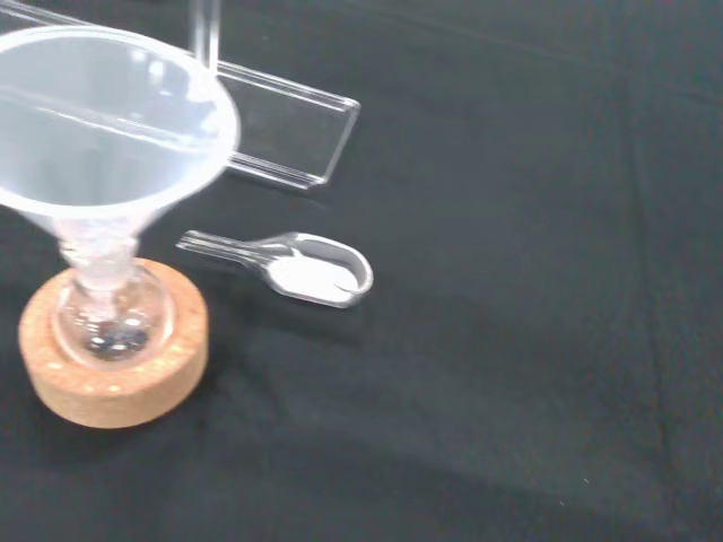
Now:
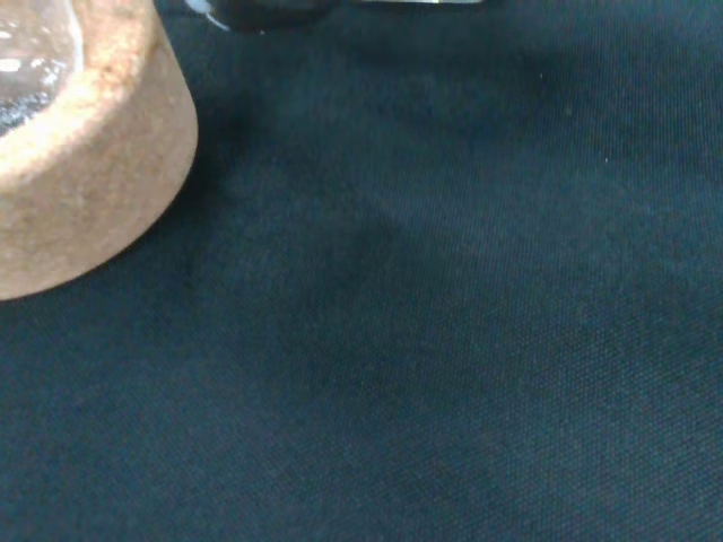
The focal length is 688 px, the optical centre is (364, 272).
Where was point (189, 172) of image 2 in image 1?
[200, 375]
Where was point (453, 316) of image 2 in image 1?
[311, 459]
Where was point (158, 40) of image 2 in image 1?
[205, 323]
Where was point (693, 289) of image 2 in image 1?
[404, 458]
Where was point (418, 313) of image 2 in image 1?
[297, 456]
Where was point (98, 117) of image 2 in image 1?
[183, 361]
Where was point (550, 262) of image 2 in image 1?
[353, 440]
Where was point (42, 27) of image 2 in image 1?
[157, 312]
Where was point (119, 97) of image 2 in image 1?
[192, 352]
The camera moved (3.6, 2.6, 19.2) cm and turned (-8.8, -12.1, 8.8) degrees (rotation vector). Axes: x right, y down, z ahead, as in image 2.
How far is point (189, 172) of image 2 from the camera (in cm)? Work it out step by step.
Match in image 1: (200, 375)
Lens distortion: small
Without the rotation = (200, 375) rotated by (8.8, 12.1, -8.8) degrees = (358, 279)
Parallax in x = 358 - 189 = 169 px
Pixels from centre = 358 - 364 = -6 px
Depth = (focal length × move right - pixels from centre × move ahead) / parallax = (688 × 3.6 - (-6) × 19.2) / 169 = (2476.8 - (-115.2)) / 169 = 2592 / 169 = 15.3 cm
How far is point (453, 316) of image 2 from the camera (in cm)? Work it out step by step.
Match in image 1: (311, 459)
Lens distortion: small
Without the rotation = (311, 459) rotated by (8.8, 12.1, -8.8) degrees = (477, 345)
Parallax in y = 345 - 316 = 29 px
Pixels from centre = 345 - 272 = 73 px
Depth = (focal length × move down - pixels from centre × move ahead) / parallax = (688 × 2.6 - 73 × 19.2) / 29 = (1788.8 - 1401.6) / 29 = 387.2 / 29 = 13.4 cm
